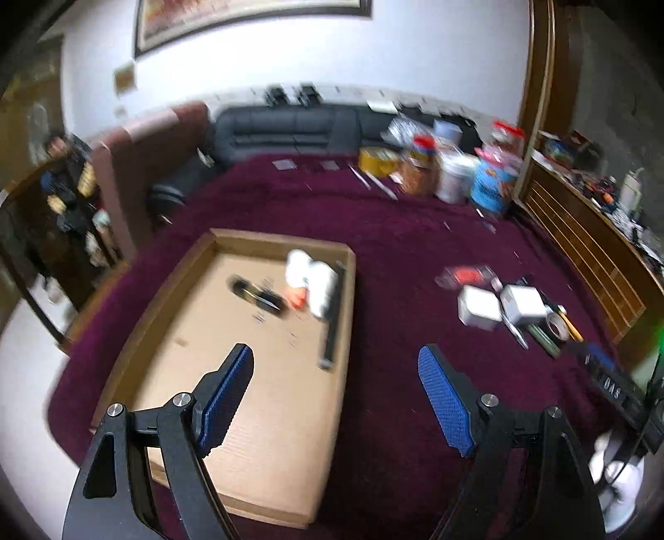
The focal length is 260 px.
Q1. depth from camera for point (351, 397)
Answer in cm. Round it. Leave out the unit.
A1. 22

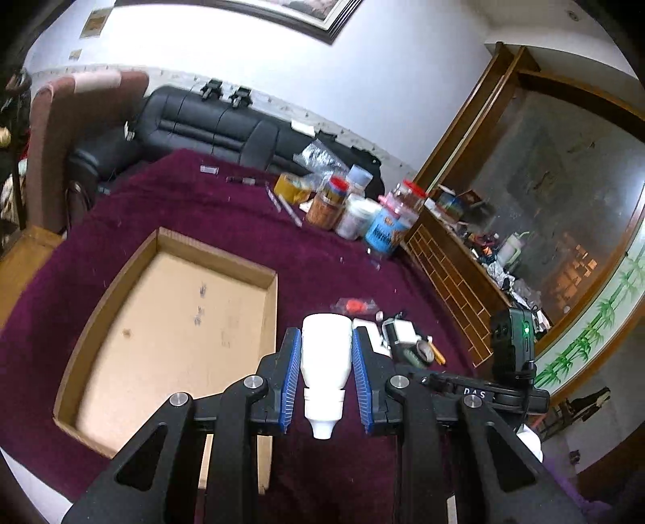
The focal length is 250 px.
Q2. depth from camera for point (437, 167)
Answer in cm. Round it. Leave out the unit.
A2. 160

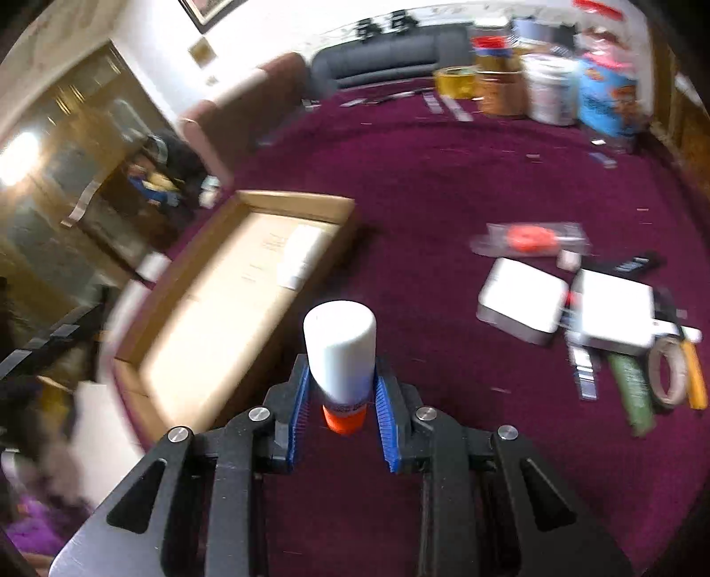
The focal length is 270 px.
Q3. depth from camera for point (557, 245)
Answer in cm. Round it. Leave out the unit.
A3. 17

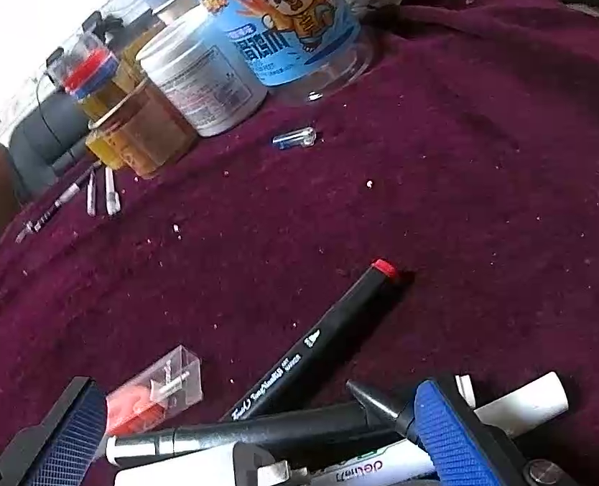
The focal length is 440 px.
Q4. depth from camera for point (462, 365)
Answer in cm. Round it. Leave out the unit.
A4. 15

